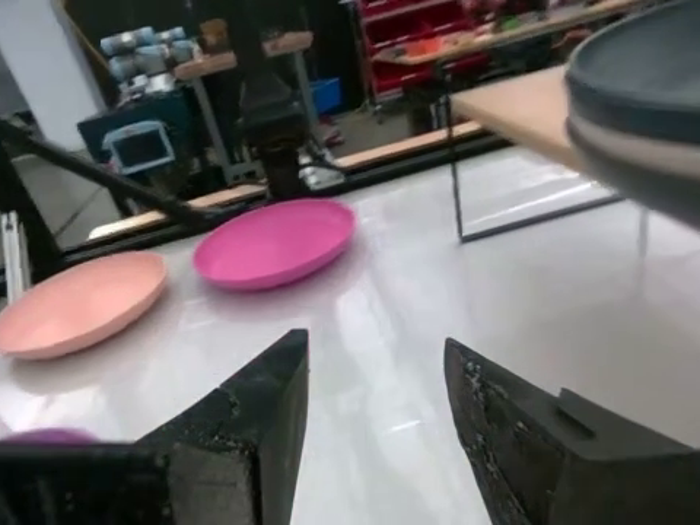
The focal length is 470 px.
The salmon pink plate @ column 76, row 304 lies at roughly 21.1 in from the camera.
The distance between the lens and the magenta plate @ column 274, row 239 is 22.9 in.
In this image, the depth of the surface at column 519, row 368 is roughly 13.2 in.
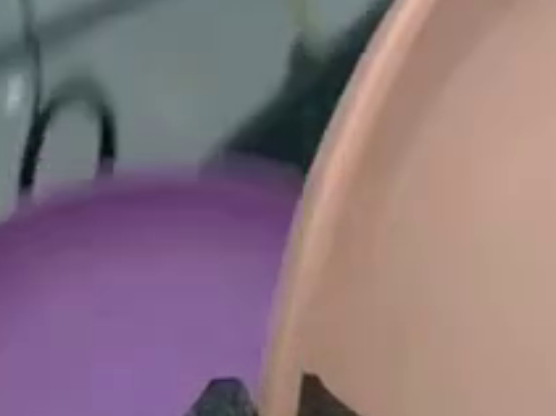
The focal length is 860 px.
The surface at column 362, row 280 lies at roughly 4.7 in from the camera.
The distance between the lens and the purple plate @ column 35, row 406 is 10.9 in.
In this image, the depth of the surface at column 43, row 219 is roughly 11.7 in.
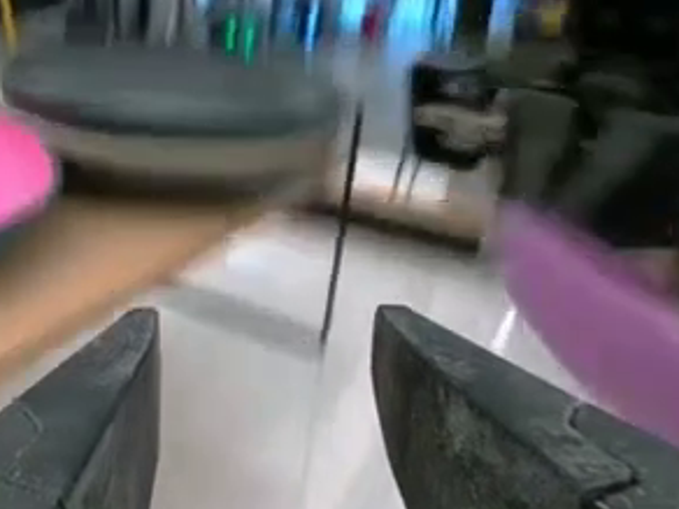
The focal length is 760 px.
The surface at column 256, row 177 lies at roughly 14.7 in from the camera.
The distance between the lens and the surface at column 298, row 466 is 17.4 in.
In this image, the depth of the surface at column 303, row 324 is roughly 23.4 in.
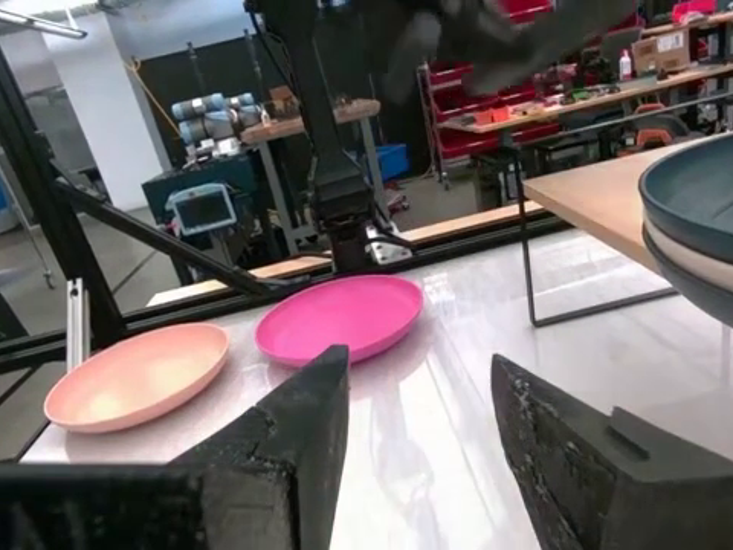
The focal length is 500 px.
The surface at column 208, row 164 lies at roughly 99.5 in from the camera.
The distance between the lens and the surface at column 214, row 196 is 98.0 in.
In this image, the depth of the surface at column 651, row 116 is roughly 105.8 in.
